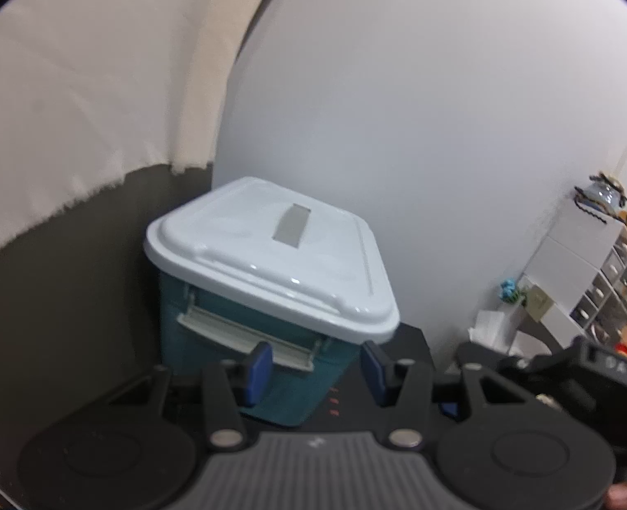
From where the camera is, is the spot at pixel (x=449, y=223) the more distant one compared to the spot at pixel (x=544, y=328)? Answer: Yes.
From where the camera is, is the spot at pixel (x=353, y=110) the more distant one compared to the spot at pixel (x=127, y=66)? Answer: Yes.
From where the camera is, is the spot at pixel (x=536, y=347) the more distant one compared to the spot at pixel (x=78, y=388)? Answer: Yes.
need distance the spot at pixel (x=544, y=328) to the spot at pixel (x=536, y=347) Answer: About 1.3 in.
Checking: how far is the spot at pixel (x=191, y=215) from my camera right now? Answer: About 9.3 in.
